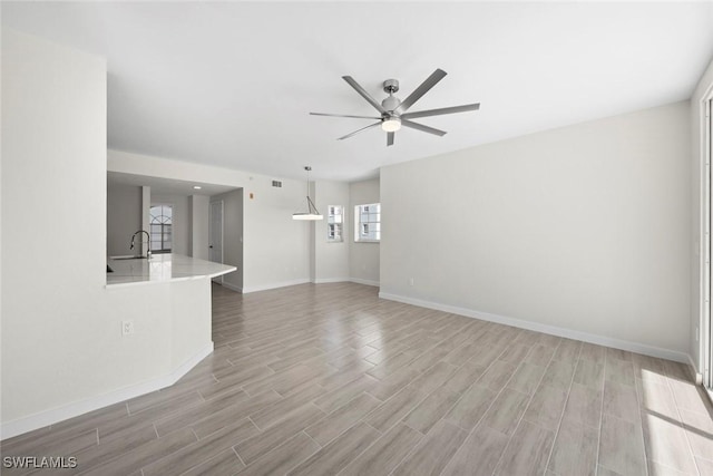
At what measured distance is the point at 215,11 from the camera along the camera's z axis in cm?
160

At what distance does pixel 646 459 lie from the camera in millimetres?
1552

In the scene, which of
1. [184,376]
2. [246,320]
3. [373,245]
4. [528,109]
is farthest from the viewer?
[373,245]

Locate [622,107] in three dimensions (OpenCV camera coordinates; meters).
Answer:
(2.86, -1.40, 2.83)

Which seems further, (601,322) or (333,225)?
(333,225)

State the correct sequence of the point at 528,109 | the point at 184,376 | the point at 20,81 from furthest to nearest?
the point at 528,109
the point at 184,376
the point at 20,81

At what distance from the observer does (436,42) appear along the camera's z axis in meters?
1.85

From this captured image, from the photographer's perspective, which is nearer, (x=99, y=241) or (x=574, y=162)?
(x=99, y=241)

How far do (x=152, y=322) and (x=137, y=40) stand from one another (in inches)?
83.6

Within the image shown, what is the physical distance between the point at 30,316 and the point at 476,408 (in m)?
3.15

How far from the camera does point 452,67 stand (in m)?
2.11

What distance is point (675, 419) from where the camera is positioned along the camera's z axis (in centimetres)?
189

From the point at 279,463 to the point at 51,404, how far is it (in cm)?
167

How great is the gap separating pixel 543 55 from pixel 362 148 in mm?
2623

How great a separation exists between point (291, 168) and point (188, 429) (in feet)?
15.5

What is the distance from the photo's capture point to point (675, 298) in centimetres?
274

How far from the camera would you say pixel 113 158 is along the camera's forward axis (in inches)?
171

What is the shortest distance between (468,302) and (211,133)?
455cm

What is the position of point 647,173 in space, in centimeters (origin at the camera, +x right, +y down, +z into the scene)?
(315, -70, 285)

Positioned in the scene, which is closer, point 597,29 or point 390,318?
point 597,29

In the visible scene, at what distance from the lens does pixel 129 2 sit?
154cm

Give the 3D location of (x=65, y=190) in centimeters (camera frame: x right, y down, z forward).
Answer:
(-205, -34, 185)

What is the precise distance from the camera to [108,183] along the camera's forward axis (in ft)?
17.7
